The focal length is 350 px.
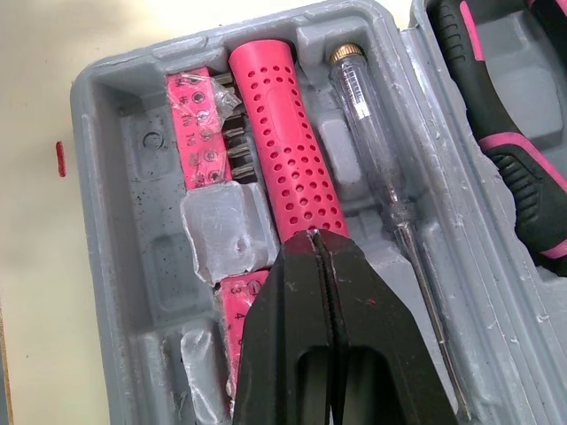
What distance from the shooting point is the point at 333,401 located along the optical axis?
0.061 metres

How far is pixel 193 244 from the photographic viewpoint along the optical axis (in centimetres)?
11.3

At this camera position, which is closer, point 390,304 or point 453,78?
point 390,304

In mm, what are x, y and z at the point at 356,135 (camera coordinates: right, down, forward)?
(28, -30, 126)

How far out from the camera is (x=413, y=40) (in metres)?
0.121

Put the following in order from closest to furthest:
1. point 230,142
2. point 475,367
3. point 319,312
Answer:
point 319,312, point 475,367, point 230,142

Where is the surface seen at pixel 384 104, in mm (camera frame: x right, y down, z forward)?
(38, -40, 123)

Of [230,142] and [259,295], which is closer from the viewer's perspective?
[259,295]

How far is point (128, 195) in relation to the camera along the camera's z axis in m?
0.127

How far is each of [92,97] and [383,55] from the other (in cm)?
10.5

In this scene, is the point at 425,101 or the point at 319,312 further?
the point at 425,101

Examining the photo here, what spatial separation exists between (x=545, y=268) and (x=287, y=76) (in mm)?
108

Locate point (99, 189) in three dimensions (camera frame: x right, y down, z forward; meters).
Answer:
(-0.059, -0.009, 0.115)

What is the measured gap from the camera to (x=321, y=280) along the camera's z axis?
7.1 centimetres

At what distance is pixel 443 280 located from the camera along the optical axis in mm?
108

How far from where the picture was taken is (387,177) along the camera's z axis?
120 millimetres

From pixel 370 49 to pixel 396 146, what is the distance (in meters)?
0.037

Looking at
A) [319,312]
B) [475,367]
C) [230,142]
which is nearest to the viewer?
[319,312]

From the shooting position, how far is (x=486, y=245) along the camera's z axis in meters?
0.106

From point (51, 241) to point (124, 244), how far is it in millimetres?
38

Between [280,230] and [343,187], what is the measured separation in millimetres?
28

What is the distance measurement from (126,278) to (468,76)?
0.442 feet

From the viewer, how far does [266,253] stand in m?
0.114
